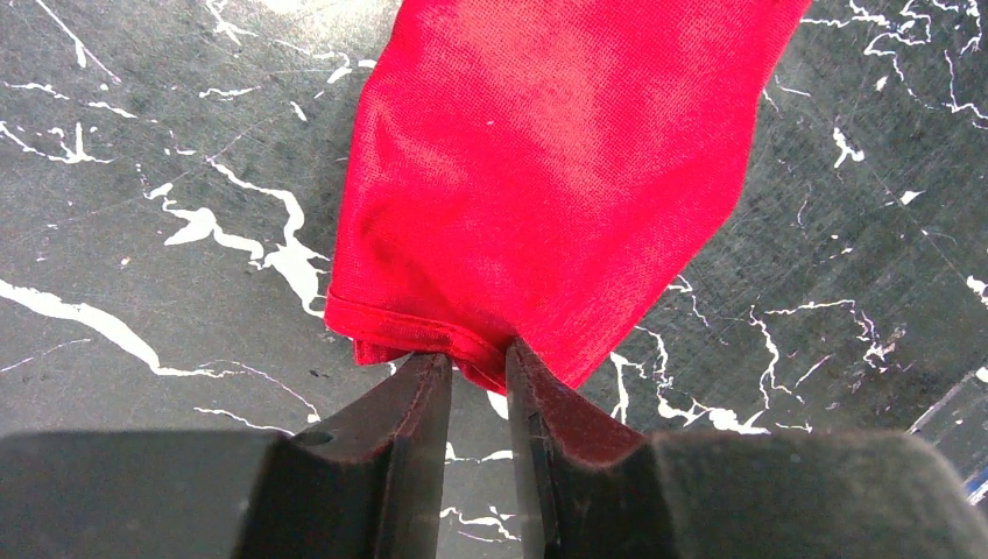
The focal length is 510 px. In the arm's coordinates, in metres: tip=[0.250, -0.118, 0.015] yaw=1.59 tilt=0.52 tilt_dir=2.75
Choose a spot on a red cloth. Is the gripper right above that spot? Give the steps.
Red cloth: pixel (554, 128)
Where the gripper would land: (476, 344)
Gap right in the picture ~ 0.013 m
Gap up in the picture ~ 0.063 m
Picture right, in the arm's axes = (cos(yaw), sin(yaw)) = (cos(1.59), sin(1.59)) = (-0.019, 1.000)
Picture up, in the arm's axes = (-sin(yaw), cos(yaw)) = (-1.000, -0.019)
Move = gap right * picture right + gap up * picture up = 0.013 * (-0.019, 1.000) + 0.063 * (-1.000, -0.019) = (-0.063, 0.012) m
Goal = tip + move = (0.250, -0.118) + (-0.063, 0.012) = (0.187, -0.106) m
Distance to move = sqrt((-0.063)**2 + 0.012**2) = 0.064 m
Lined up (within 0.02 m)? 0.064 >= 0.02, so no
